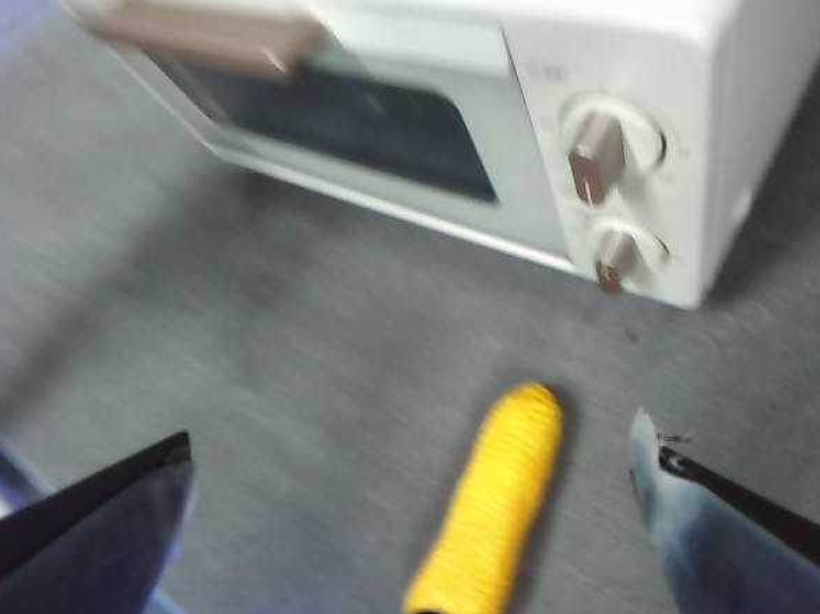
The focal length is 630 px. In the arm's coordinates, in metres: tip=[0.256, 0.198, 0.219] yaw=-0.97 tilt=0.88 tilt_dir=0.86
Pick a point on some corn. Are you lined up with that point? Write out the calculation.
Corn: at (499, 505)
Spot straight below the gripper: (539, 564)
Offset right in the picture ≈ -0.015 m
Offset up in the picture ≈ 0.025 m
Picture right, in the arm's axes = (cos(yaw), sin(yaw)) = (cos(-0.97), sin(-0.97)) = (0.565, -0.825)
Picture up, in the arm's axes = (-sin(yaw), cos(yaw)) = (0.825, 0.565)
Move = offset right × picture right + offset up × picture up = -0.015 × (0.565, -0.825) + 0.025 × (0.825, 0.565) = (0.012, 0.026) m
Target = tip + move = (0.256, 0.198) + (0.012, 0.026) = (0.268, 0.224) m
Length of the move = √(0.012² + 0.026²) = 0.029 m
Lined up (within 0.02 m)? 0.029 ≥ 0.02, so no
